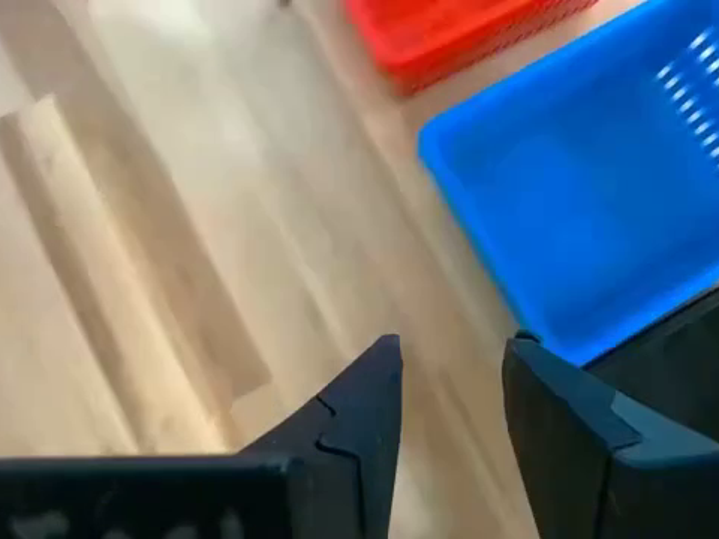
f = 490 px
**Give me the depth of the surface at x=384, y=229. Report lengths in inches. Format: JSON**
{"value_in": 12.1}

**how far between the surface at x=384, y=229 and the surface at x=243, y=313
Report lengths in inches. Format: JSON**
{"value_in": 4.0}

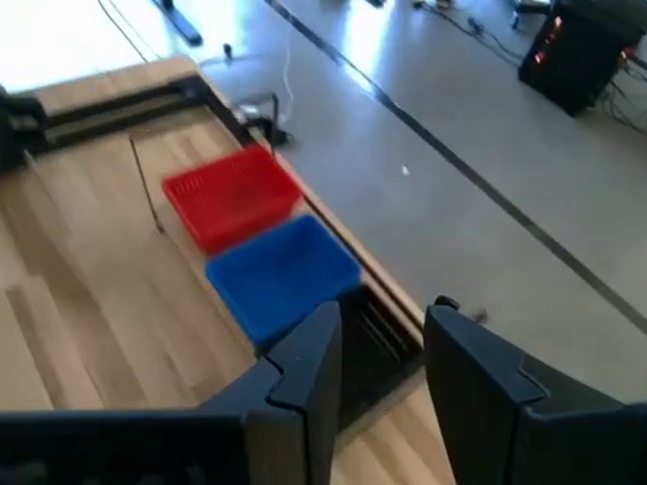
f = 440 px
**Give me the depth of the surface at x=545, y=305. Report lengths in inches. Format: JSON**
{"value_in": 67.9}

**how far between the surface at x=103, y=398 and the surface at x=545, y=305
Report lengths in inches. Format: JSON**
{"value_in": 65.7}

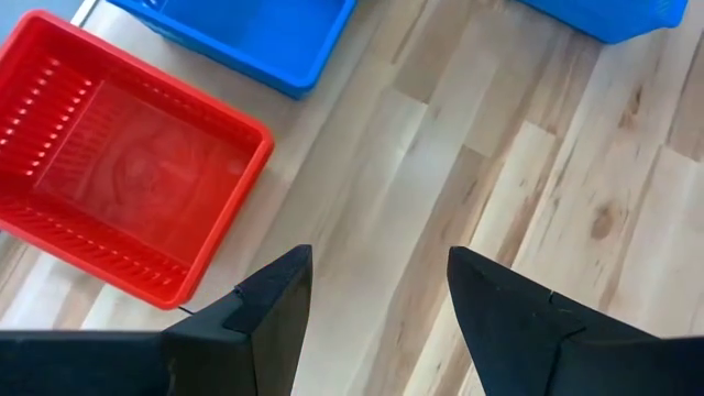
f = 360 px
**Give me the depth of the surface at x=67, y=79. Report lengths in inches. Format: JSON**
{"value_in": 9.2}

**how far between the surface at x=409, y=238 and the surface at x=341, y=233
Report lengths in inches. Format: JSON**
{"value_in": 2.4}

